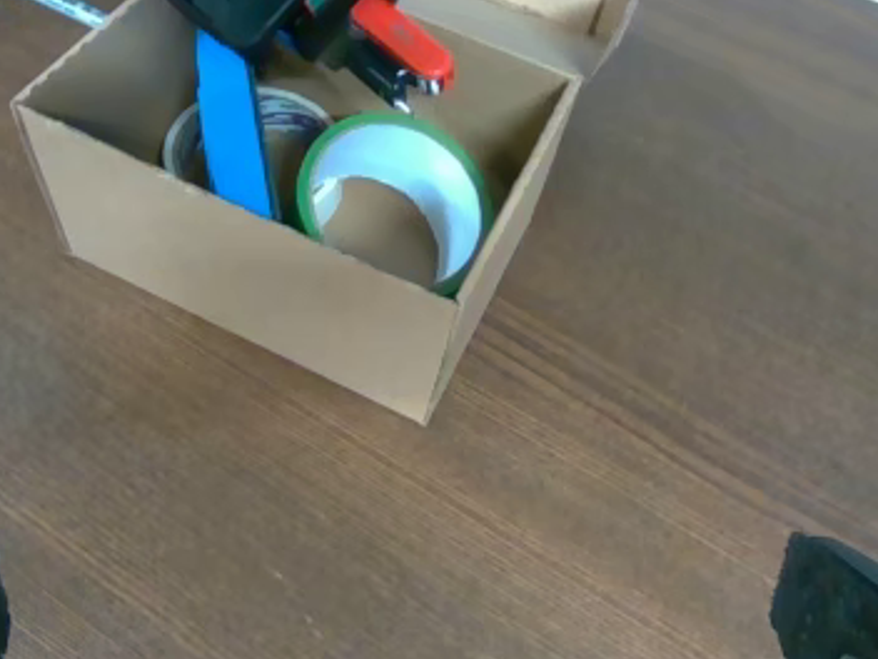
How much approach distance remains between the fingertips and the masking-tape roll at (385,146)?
29.4cm in the pointing direction.

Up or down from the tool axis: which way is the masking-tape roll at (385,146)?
Go down.

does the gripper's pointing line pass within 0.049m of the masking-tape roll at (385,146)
yes

